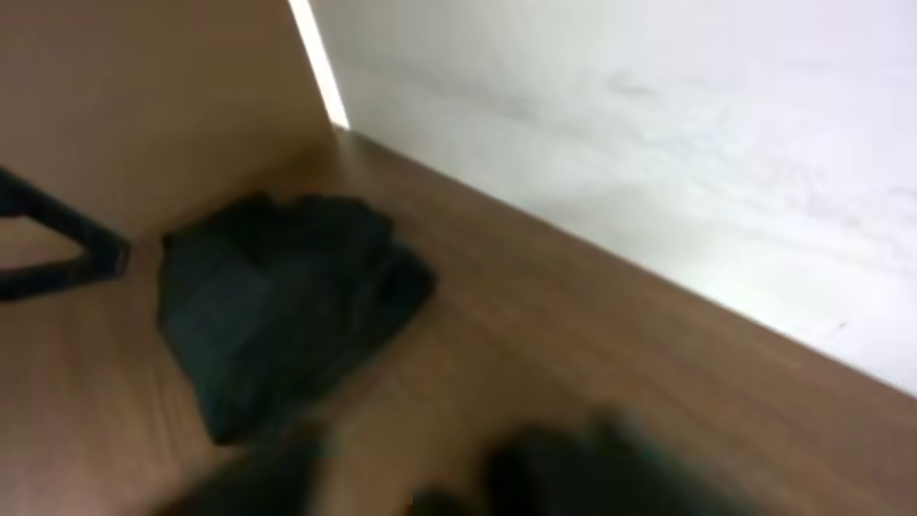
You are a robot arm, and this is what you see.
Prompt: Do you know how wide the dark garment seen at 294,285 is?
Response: Roughly 20.3 centimeters.

